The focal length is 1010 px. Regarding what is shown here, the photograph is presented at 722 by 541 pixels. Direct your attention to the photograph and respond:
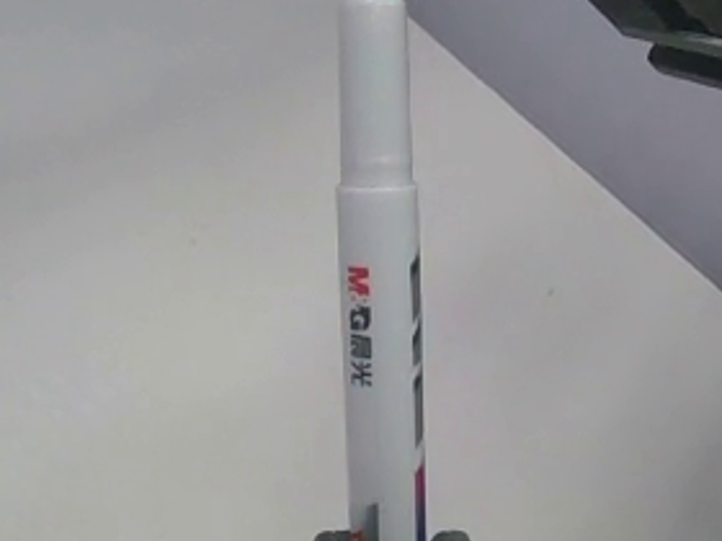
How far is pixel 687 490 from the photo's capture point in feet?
1.598

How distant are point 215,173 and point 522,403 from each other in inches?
7.10

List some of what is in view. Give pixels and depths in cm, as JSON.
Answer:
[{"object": "white pen", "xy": [380, 274], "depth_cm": 12.3}]

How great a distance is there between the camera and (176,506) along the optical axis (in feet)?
1.154

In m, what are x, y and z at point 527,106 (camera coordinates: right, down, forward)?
(0.117, -0.113, 0.709)

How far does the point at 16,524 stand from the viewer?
1.055ft

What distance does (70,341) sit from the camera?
38.1 cm

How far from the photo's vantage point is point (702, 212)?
26.47 inches

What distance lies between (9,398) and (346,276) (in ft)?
0.858

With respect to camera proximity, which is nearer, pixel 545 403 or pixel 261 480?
pixel 261 480

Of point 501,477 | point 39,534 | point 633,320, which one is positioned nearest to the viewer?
point 39,534

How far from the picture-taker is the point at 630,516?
45.5 centimetres

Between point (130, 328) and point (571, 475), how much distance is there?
209 millimetres

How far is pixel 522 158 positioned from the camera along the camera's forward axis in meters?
0.631

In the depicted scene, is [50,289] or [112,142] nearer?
[50,289]

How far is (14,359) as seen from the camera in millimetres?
364

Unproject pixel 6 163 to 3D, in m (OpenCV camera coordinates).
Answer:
(-0.143, -0.042, 0.428)

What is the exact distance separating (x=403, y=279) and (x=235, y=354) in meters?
0.297
